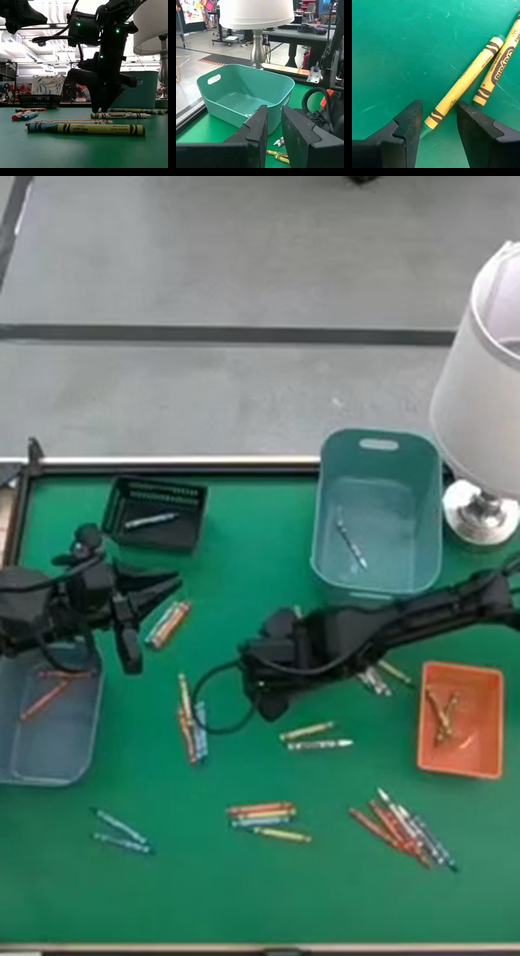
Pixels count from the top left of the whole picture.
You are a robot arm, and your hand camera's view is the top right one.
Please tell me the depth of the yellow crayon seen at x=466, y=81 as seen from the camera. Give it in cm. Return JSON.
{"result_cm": 10.7}
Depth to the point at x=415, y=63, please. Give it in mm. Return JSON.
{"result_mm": 108}
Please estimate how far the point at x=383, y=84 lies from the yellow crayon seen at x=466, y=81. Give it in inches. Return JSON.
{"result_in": 2.3}
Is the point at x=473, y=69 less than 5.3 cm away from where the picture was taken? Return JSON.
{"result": false}
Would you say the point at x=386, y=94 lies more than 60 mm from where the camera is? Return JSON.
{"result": true}
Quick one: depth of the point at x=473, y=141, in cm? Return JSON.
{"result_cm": 8.0}
